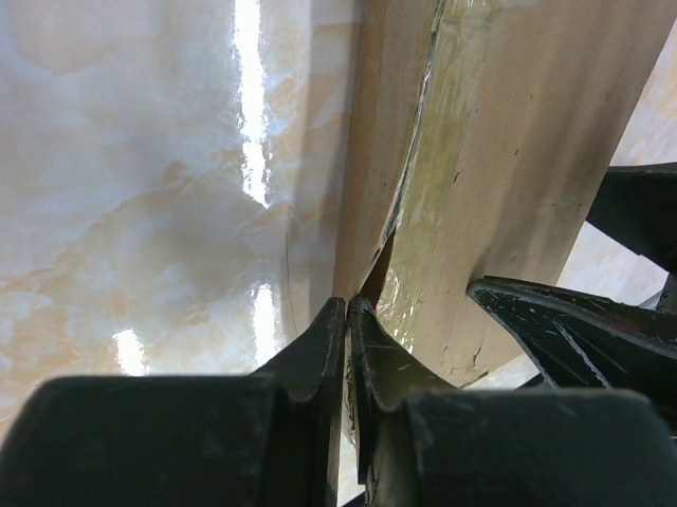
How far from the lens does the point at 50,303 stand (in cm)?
11.1

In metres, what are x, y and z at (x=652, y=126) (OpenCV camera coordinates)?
(0.209, -0.087, 0.277)

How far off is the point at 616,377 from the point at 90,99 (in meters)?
0.19

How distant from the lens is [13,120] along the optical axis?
88 millimetres

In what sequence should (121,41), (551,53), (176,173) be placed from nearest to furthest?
(121,41) → (176,173) → (551,53)

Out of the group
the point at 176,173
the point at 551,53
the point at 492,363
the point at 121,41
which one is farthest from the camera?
the point at 492,363

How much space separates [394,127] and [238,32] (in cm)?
4.7

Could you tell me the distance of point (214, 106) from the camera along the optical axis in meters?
0.11

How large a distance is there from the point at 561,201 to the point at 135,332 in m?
0.18

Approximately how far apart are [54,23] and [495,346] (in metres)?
0.23

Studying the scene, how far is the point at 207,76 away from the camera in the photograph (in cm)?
10.6

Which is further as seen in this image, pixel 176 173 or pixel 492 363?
pixel 492 363

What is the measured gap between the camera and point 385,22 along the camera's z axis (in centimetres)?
11.3

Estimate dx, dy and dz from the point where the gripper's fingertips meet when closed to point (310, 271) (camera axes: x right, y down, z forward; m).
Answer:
(-0.014, -0.012, 0.013)

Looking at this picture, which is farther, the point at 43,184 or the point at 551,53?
the point at 551,53

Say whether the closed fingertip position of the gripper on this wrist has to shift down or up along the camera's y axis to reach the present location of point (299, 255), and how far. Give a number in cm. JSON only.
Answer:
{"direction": "up", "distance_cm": 1.9}

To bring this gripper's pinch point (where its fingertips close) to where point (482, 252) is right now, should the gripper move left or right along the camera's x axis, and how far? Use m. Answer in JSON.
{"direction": "right", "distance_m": 0.058}

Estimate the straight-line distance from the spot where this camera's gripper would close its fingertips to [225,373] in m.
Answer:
0.06

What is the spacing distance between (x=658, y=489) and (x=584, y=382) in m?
0.15

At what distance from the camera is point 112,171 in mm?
104

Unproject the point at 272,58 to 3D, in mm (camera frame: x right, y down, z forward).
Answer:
(-20, -54, 113)

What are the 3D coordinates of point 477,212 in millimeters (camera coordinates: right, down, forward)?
(51, -16, 157)

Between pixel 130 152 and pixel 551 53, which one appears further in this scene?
pixel 551 53

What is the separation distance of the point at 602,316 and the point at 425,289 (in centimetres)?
6.1

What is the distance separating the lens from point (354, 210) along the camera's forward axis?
144mm

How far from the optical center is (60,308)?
0.373ft

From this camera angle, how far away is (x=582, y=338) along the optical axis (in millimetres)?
151
